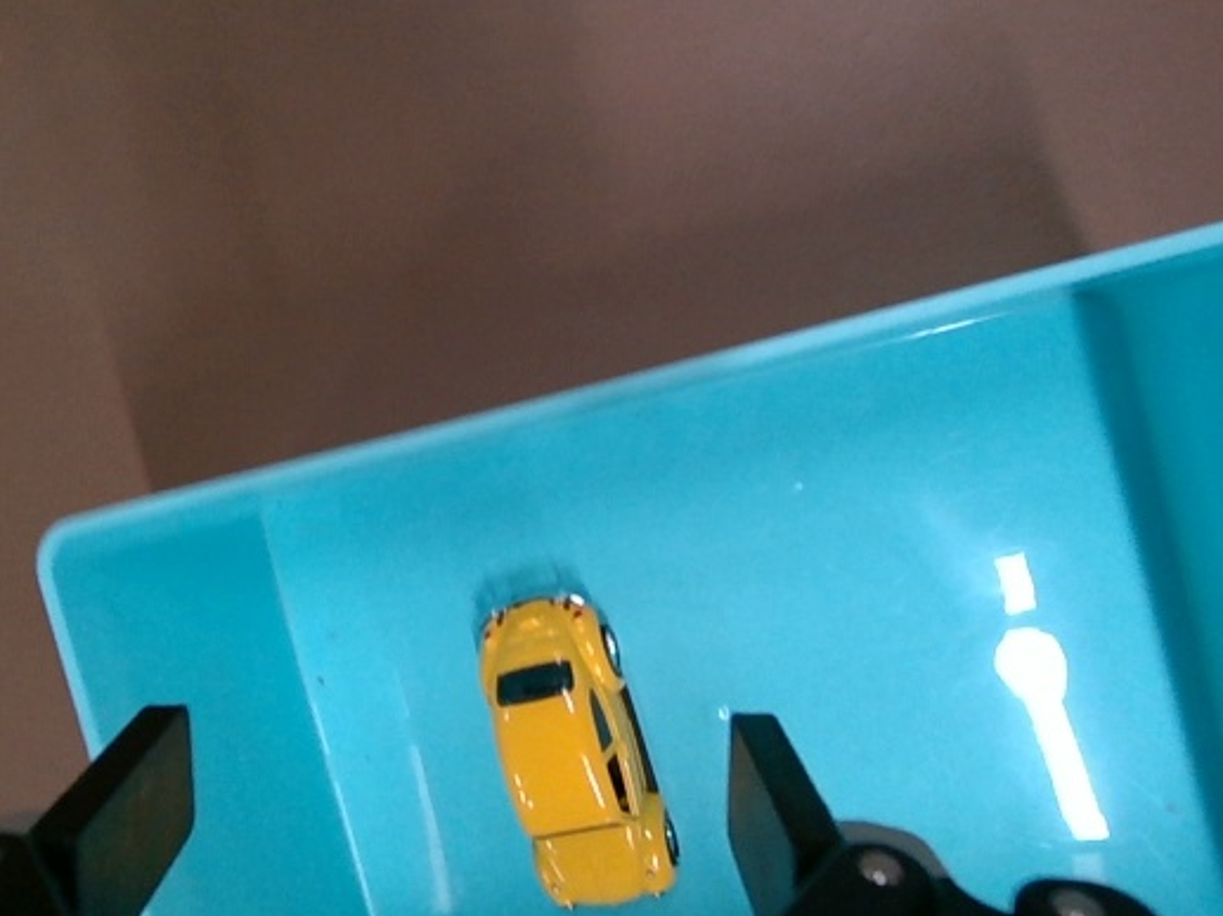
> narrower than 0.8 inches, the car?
No
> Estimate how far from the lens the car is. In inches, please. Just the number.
11.5
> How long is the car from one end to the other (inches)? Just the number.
4.2
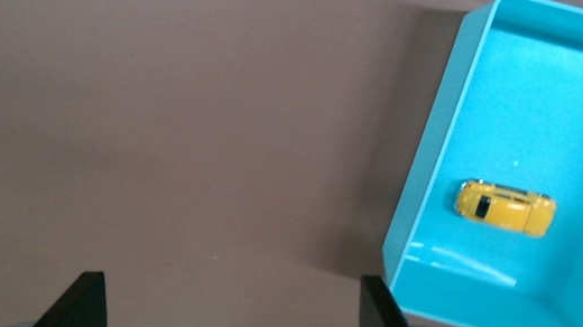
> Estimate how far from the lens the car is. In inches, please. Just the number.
18.7
